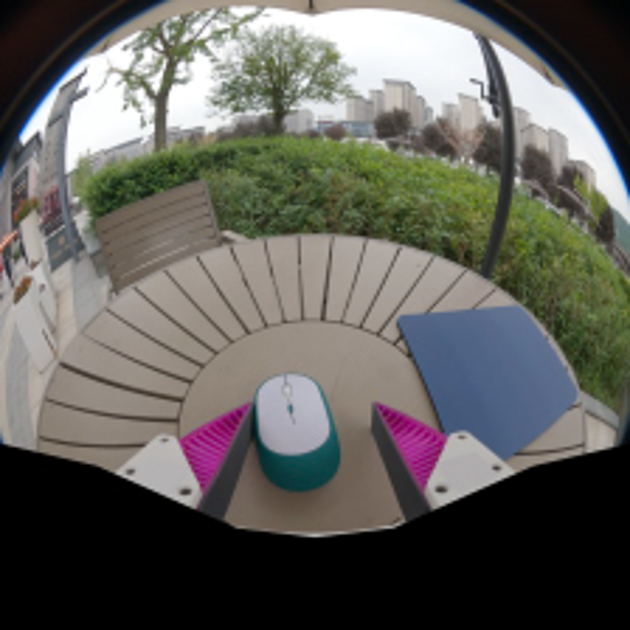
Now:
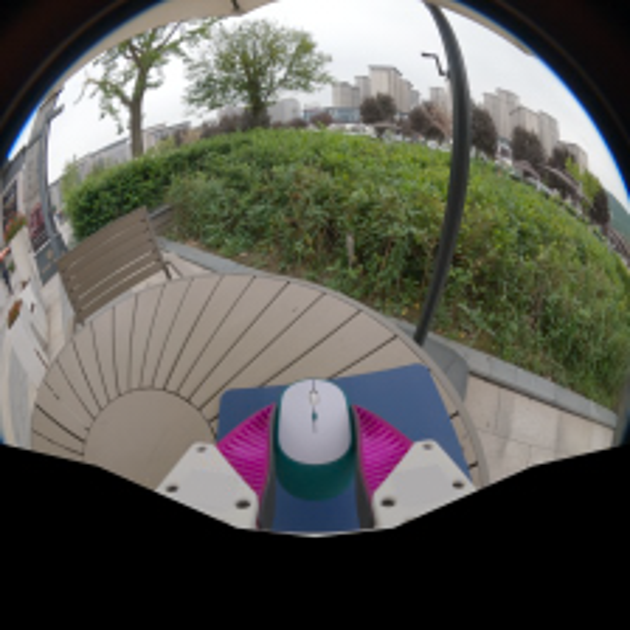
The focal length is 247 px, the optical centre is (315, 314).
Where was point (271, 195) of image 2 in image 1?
[307, 196]
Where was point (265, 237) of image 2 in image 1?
hidden
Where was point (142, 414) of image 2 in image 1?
[298, 345]
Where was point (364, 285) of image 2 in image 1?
hidden
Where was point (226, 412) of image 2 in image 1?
[408, 331]
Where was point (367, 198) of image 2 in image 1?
[404, 204]
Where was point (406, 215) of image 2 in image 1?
[442, 221]
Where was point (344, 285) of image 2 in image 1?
hidden
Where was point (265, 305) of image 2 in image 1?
[391, 260]
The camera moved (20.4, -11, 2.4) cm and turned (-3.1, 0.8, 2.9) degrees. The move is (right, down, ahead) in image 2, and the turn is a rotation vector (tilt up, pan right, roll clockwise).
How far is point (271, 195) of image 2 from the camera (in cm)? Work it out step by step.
In image 1: (307, 196)
Lens distortion: too large to triangulate
Estimated depth ≈ 179.1 cm
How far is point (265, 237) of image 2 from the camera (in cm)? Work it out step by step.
In image 1: hidden, so can't triangulate
Estimated depth ≈ 189.5 cm
